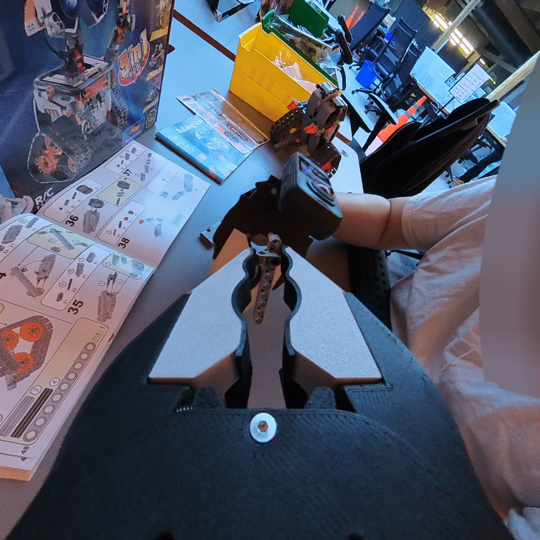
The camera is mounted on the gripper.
Depth to pixel <7, 58>, please. Measure in cm. Format: JSON
Answer: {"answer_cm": 14.1}
Give the depth of pixel <55, 234> relative to the camera. Measure in cm. Format: JSON
Answer: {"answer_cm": 21.7}
Checking: how far is pixel <170, 138> from my camera right now, in cm? Format: JSON
Answer: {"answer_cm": 36.9}
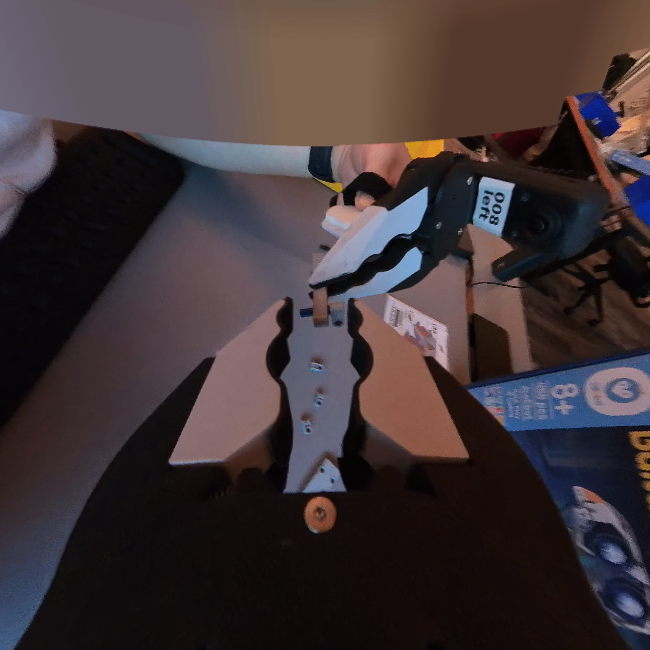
Depth to pixel <360, 283>, please. Measure in cm. Format: JSON
Answer: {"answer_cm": 18.0}
Give the depth of pixel <478, 251> relative to the camera. Measure in cm. Format: JSON
Answer: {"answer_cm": 60.8}
Checking: how far is pixel <411, 483> from my camera right now, in cm? Format: JSON
Answer: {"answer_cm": 6.6}
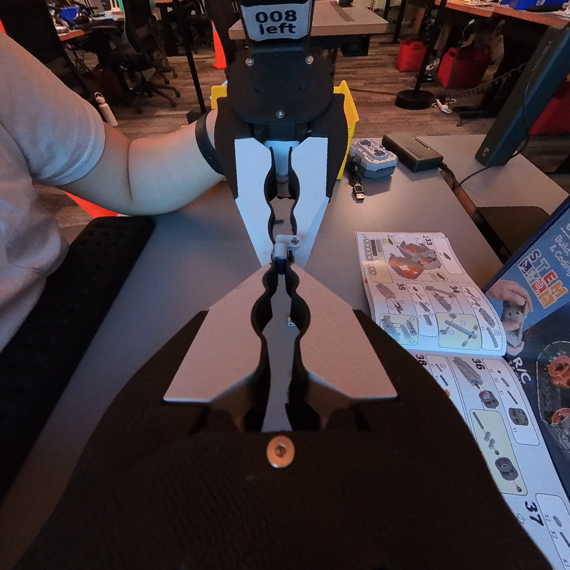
Depth to pixel <223, 167>, please. Measure in cm. Format: JSON
Answer: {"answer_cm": 16.3}
Give the depth of pixel <443, 430> relative to the camera. Measure in cm. Format: JSON
Answer: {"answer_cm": 5.7}
Checking: how far is pixel <527, 23> from my camera right now, in cm? Format: JSON
Answer: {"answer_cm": 161.3}
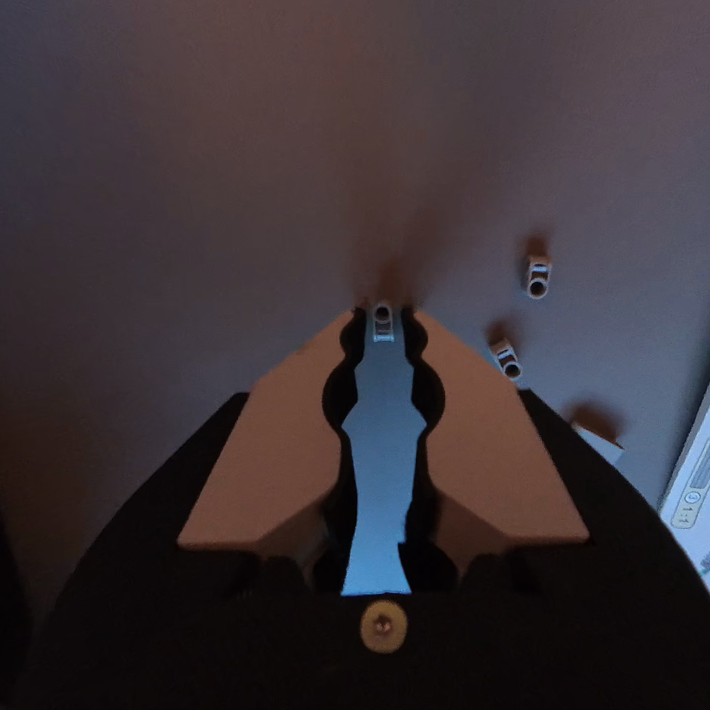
Depth to pixel <313, 512>, please. Measure in cm. Format: JSON
Answer: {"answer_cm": 7.0}
Give the depth of pixel <21, 483> relative to the camera. Measure in cm. Format: JSON
Answer: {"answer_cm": 20.4}
Checking: how far is pixel <508, 160> from my camera right now, in cm? Format: JSON
Answer: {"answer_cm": 13.2}
